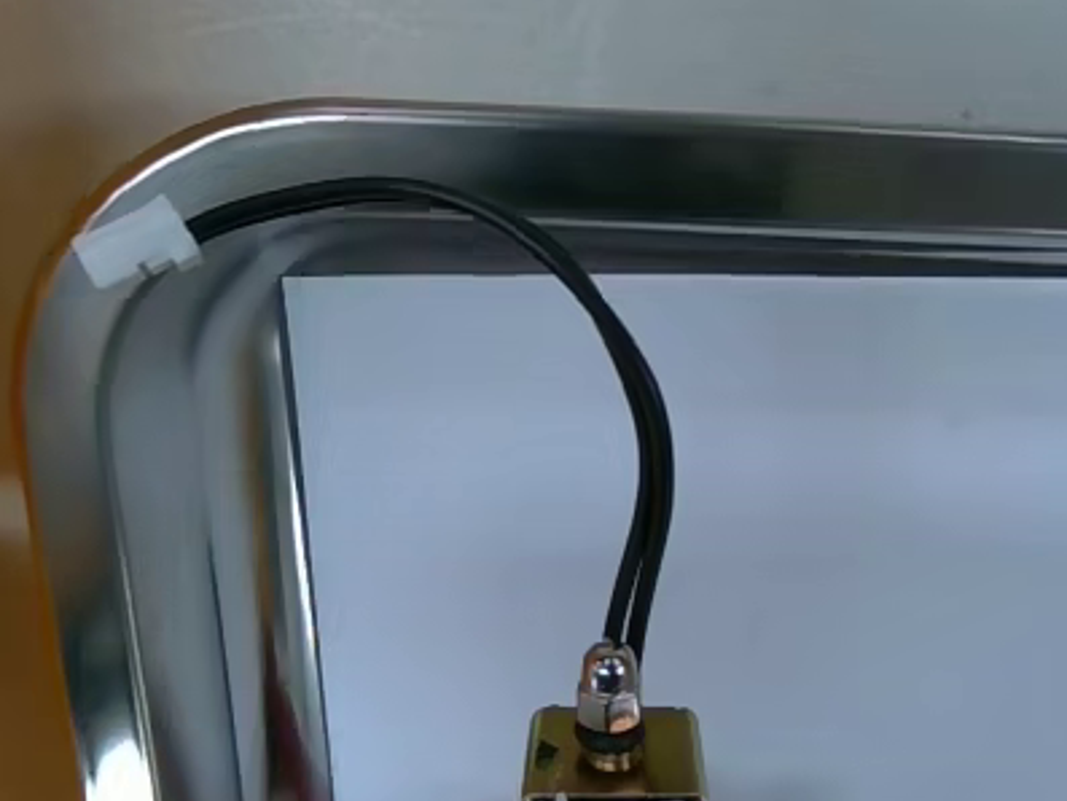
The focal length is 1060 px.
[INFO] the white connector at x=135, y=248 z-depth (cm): 11.6
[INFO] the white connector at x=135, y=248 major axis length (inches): 0.5
